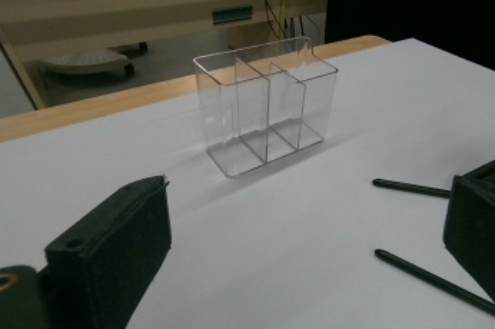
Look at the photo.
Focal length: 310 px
the organiser camera depth (cm) = 27.8
the organiser physical width (cm) = 13.3
